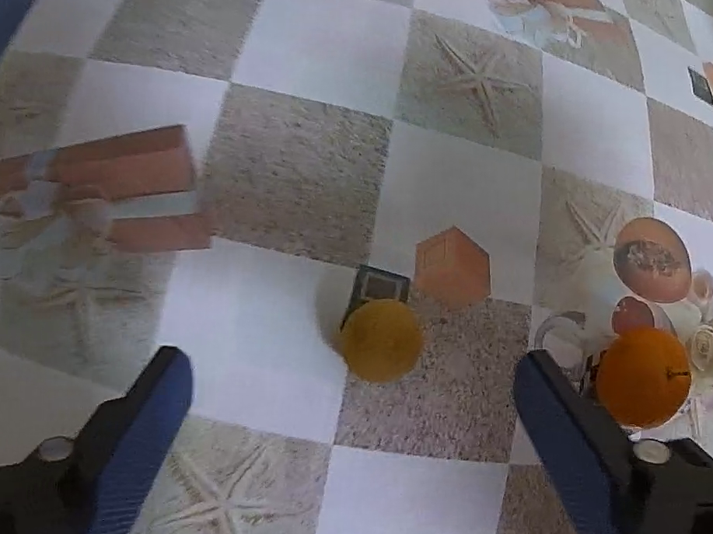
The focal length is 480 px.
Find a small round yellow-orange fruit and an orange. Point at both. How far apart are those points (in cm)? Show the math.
Small round yellow-orange fruit: at (381, 338), depth ~ 14.1 cm
Orange: at (644, 370), depth ~ 14.2 cm
Difference in the image plane ~ 9.8 cm
Depth difference = 14.2 - 14.1 = 0.1 cm
Straight-line distance = sqrt(difference in the image plane**2 + depth difference**2) = sqrt(9.8**2 + 0.1**2) = 9.8 cm
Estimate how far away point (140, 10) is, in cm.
18.7
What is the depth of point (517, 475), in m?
0.153
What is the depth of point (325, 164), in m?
0.177
